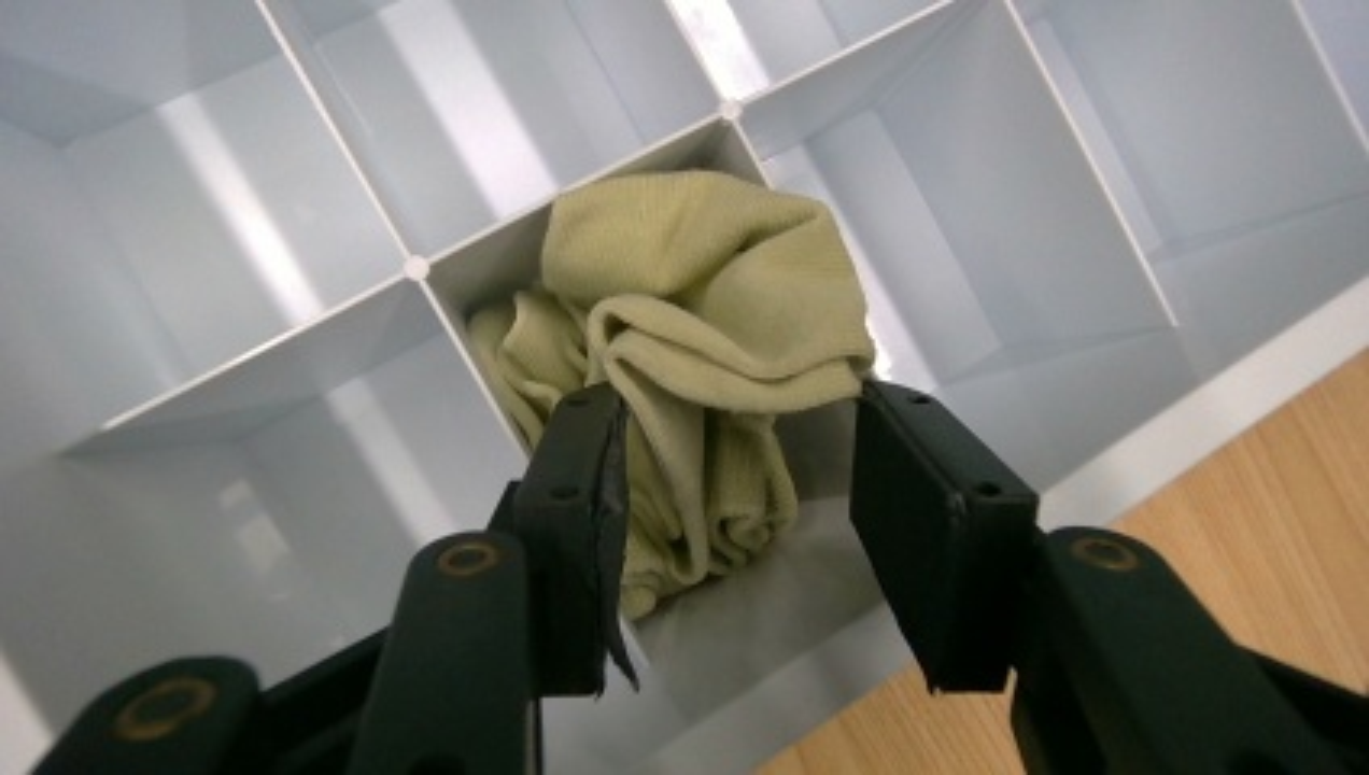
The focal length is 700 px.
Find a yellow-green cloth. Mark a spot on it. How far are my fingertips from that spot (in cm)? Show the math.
Where the fingertips would meet: pixel (738, 428), depth ≈ 11.2 cm
Yellow-green cloth: pixel (644, 330), depth ≈ 9.3 cm
Forward = object depth − fingertip depth = 9.3 − 11.2 = -1.9 cm
Right of the fingertips ≈ -1.4 cm
Down from the fingertips ≈ -1.4 cm
Total distance = √(forward² + right² + down²) = √((-1.9)² + (-1.4)² + (-1.4)²) = 2.7 cm
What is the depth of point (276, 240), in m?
0.157
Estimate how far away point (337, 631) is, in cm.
15.4
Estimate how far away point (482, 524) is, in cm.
16.2
